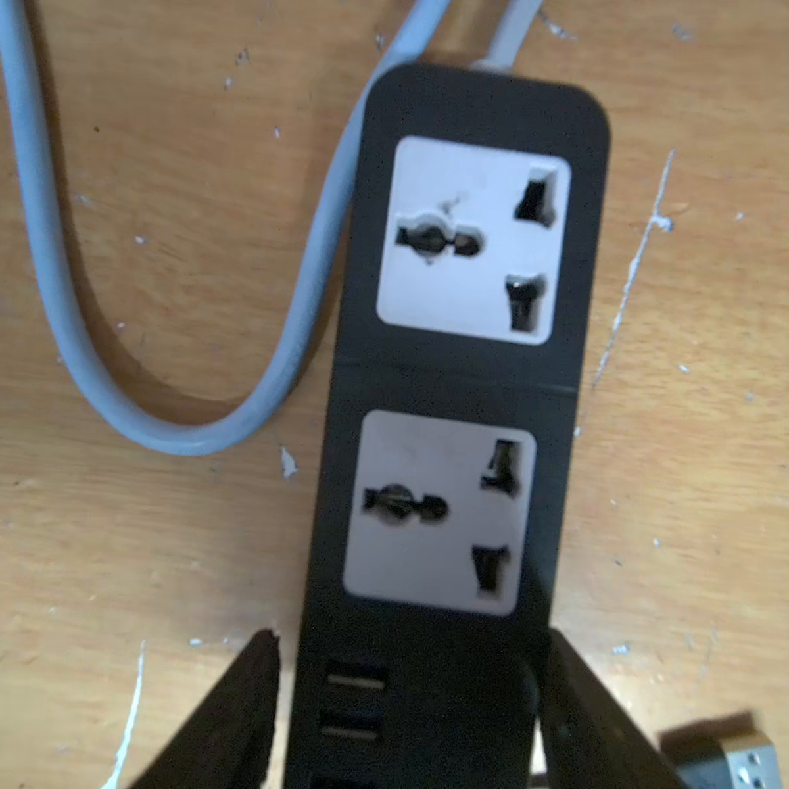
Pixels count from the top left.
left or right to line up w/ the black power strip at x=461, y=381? Right.
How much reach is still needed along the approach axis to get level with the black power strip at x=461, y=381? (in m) 0.011 meters.
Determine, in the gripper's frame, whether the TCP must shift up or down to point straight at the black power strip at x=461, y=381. Up.
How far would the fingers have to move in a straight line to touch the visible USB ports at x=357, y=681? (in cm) 1.5 centimeters.
